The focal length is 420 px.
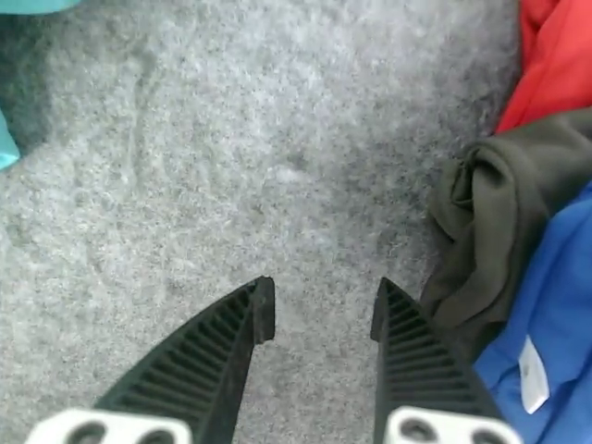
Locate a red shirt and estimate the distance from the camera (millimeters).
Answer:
(559, 55), 134 millimeters

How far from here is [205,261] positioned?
17.1 cm

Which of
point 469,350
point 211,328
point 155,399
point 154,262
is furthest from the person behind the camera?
point 154,262

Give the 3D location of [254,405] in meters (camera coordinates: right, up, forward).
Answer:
(-0.023, -0.083, 0.190)

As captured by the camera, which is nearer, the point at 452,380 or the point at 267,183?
the point at 452,380

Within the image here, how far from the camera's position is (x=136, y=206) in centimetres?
16.3

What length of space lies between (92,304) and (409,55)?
0.523 ft

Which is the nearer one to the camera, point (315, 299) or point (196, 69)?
point (196, 69)

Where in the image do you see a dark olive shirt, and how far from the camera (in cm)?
[487,230], 11.1 cm

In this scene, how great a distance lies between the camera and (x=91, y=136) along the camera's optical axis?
0.155 m

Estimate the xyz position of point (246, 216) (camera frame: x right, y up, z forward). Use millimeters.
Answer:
(-23, 2, 167)

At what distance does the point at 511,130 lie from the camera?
0.128 metres

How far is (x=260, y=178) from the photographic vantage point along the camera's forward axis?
16.4 cm

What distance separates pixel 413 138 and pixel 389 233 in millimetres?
40

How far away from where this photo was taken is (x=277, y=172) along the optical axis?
16.4cm

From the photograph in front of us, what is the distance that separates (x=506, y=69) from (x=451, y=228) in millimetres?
74

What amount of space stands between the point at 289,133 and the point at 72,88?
0.079 metres

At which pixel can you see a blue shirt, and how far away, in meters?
(546, 342), 0.114 meters

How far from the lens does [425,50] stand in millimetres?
156

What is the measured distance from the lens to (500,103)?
163mm
